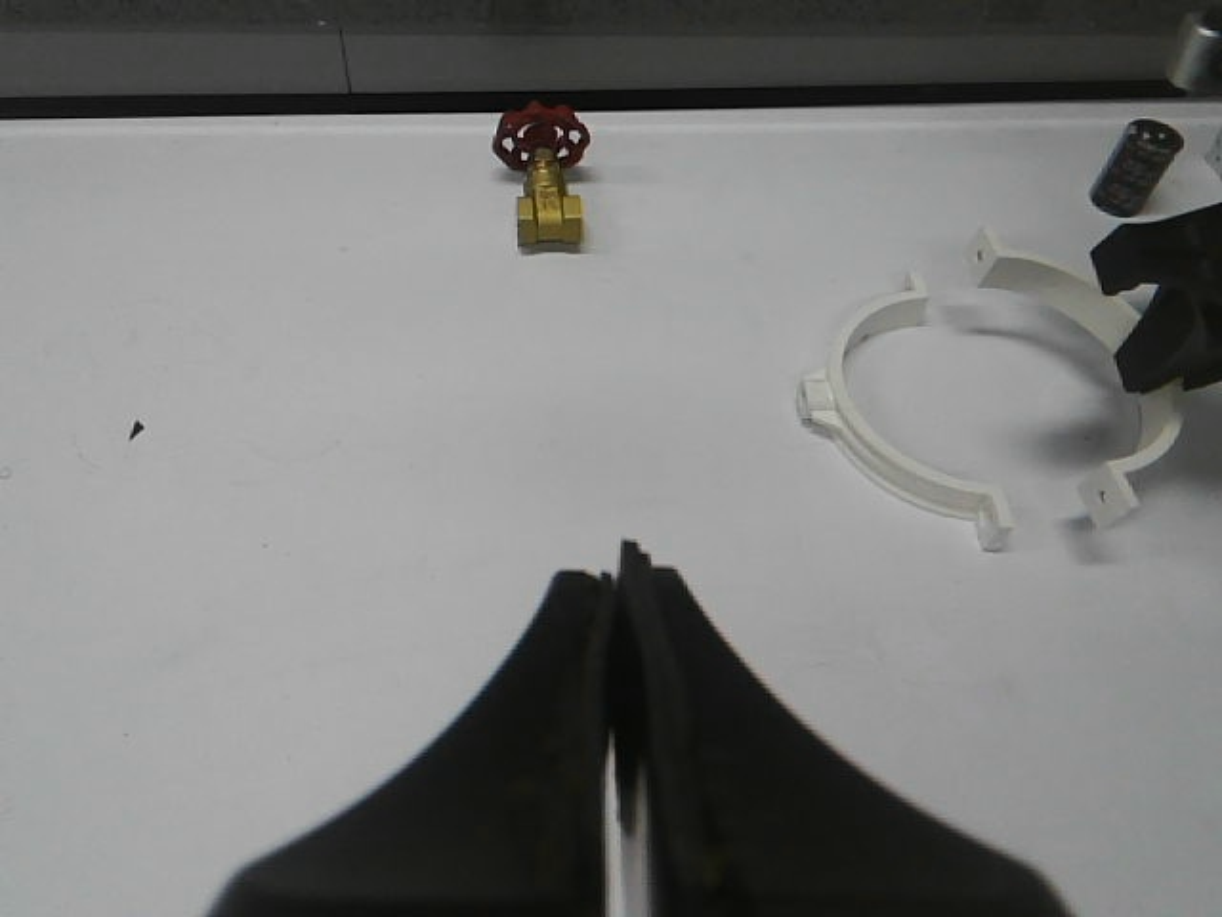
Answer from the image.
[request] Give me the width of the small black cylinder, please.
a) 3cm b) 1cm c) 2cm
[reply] a
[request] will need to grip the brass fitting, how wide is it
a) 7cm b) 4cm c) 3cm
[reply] c
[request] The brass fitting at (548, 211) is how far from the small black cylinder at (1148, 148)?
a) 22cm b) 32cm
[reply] b
